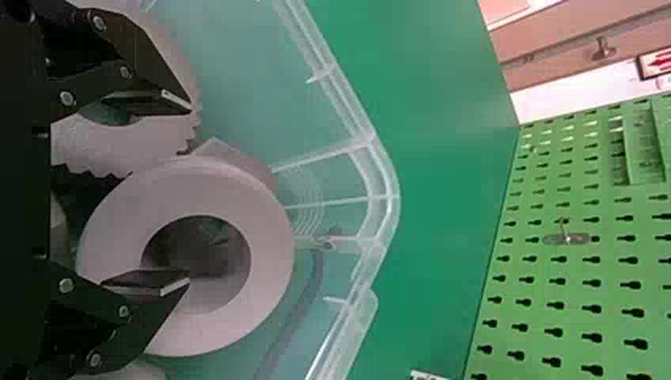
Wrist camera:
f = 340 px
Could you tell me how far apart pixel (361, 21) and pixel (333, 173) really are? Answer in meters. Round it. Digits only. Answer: 0.33
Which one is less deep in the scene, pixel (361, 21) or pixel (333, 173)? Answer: pixel (333, 173)
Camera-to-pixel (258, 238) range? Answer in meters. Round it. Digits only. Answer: 0.19
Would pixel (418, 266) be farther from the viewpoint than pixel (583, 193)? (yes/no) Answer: No.
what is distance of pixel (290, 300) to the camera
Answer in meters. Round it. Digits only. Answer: 0.21
